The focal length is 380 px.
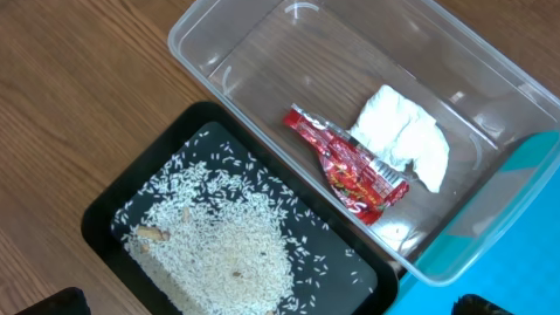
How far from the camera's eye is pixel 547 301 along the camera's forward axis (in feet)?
1.219

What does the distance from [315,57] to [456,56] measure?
0.486 ft

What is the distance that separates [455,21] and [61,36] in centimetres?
43.2

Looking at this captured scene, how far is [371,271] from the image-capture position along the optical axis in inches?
15.10

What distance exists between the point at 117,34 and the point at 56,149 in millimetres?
152

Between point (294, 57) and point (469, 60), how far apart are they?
0.180 metres

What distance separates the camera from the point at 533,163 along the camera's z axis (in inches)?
12.65

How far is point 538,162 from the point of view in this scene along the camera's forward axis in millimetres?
316

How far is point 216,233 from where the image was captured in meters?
0.397

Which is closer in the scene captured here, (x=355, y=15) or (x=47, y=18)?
(x=355, y=15)

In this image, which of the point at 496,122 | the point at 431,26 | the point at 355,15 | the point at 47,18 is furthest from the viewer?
the point at 47,18

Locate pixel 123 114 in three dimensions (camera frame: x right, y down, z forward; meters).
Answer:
(-0.179, -0.049, 0.432)

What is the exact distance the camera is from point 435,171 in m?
0.374

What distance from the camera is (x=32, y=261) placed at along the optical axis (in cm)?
40.3

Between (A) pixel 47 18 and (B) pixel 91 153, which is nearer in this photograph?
(B) pixel 91 153

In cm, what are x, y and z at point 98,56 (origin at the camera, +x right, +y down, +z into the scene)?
(-21.4, -11.8, 44.9)

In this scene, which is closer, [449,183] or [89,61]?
[449,183]

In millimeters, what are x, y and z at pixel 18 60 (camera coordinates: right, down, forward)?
(-315, -117, 453)

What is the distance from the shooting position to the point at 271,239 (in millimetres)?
393

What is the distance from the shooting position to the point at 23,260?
404mm

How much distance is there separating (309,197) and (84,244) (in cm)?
24.9

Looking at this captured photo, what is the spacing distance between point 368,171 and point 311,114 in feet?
0.261

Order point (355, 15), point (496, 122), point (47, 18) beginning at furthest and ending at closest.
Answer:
point (47, 18), point (355, 15), point (496, 122)
